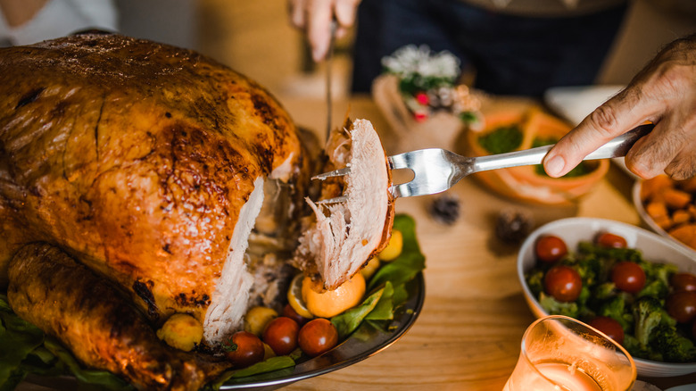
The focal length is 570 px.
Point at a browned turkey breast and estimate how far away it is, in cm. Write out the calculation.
Pixel: (351, 216)
Edges: (329, 289), (368, 121)
Size in the image = sqrt((368 - 329)^2 + (289 - 121)^2) = 172 px
True size: about 12.3 cm
Depth = focal length * true size / size in the image = 570 * 12.3 / 172 = 40.8 cm
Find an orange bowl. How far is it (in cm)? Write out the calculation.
Pixel: (530, 174)
Edges: (468, 129), (587, 192)
Size in the image = sqrt((587 - 468)^2 + (192 - 129)^2) = 135 px
True size: about 15.0 cm
Depth = focal length * true size / size in the image = 570 * 15.0 / 135 = 63.3 cm
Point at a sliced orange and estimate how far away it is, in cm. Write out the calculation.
Pixel: (332, 297)
Edges: (293, 307), (364, 290)
Size in the image = sqrt((364 - 293)^2 + (307 - 290)^2) = 73 px
True size: about 5.6 cm
Depth = focal length * true size / size in the image = 570 * 5.6 / 73 = 43.7 cm
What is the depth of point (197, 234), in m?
0.39
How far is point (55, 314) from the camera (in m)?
0.38
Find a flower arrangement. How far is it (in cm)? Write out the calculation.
Pixel: (431, 83)
Edges: (393, 54), (479, 119)
Size in the image = sqrt((479 - 393)^2 + (119 - 54)^2) = 108 px
True size: about 13.1 cm
Depth = focal length * true size / size in the image = 570 * 13.1 / 108 = 69.1 cm
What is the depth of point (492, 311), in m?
0.52
